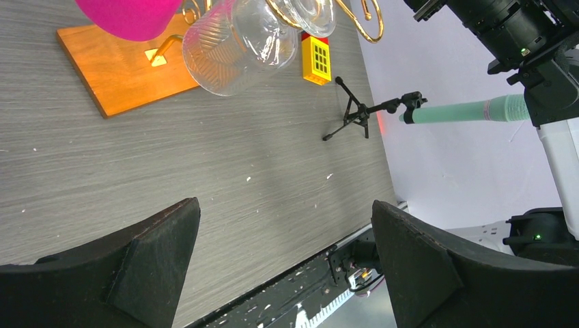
How far is the pink cup in front of your fingers, counting only the direction they point in centimeters? Number only.
16.5
In which direction and by how much should the end effector translate sideways to align with the pink cup in centimeters?
12.3 left
